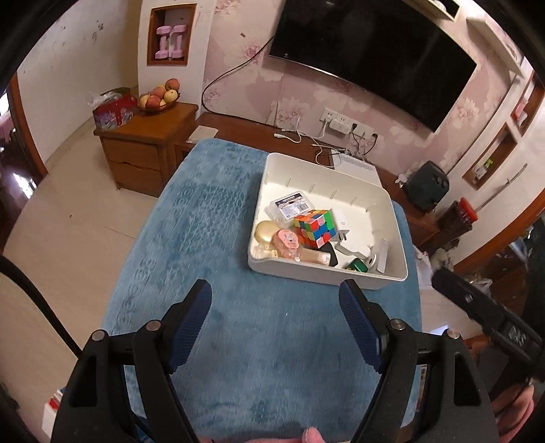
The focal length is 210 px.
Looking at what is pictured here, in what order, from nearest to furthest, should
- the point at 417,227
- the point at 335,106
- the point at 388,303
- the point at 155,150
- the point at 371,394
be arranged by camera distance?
the point at 371,394, the point at 388,303, the point at 155,150, the point at 335,106, the point at 417,227

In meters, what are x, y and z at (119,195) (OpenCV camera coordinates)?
(-0.999, -0.214, 1.085)

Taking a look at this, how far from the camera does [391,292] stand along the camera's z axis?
411mm

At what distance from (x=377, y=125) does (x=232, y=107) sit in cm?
90.1

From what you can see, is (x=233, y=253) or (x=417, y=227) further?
(x=417, y=227)

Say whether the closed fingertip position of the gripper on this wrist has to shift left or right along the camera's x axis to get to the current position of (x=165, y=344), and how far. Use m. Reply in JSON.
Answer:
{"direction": "left", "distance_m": 0.043}

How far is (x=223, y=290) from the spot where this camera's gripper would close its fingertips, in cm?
23.1

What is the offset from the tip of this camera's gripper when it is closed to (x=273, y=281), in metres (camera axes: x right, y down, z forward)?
(0.001, 0.061, 0.235)

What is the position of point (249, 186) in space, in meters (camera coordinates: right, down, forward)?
(-0.054, -0.095, 0.472)

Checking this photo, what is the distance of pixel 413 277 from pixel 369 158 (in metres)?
1.062

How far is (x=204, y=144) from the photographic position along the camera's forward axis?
518 millimetres

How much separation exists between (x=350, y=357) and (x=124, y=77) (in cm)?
282.4

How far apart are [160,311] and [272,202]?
0.294 meters

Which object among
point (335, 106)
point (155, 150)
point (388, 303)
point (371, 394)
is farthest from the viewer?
point (335, 106)

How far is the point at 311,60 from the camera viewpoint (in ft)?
2.586

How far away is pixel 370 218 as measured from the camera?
0.513 m

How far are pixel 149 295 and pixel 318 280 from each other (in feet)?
0.978

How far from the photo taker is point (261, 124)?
1188mm

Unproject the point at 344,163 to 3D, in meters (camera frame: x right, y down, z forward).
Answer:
(0.402, -0.363, 1.102)

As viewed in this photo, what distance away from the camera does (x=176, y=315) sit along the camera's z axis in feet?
0.273

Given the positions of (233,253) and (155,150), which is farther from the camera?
(155,150)

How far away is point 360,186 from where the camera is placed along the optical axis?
472mm

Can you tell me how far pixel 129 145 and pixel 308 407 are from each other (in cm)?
118.0

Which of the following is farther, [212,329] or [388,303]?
[388,303]

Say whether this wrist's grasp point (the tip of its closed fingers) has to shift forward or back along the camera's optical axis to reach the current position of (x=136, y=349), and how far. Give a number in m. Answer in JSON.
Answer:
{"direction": "back", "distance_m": 0.072}

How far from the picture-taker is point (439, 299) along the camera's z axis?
4.256 feet

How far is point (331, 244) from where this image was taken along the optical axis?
0.441 m
